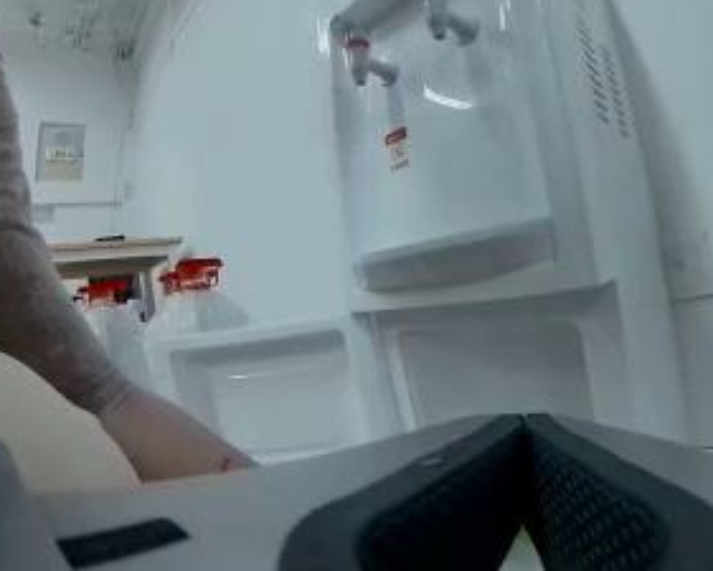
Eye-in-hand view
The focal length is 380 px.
Q1. Compute the depth of pixel x=503, y=351 in camera coordinates. Measure in cm. Roughly is fine.
A1. 35 cm

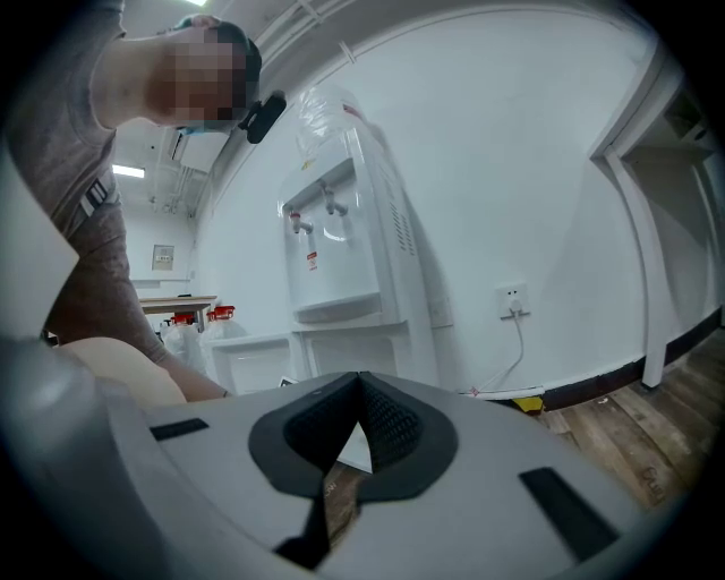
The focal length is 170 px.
Q2. Compute the depth of pixel x=380, y=204 in camera coordinates. Measure in cm. Roughly is fine.
A2. 32 cm

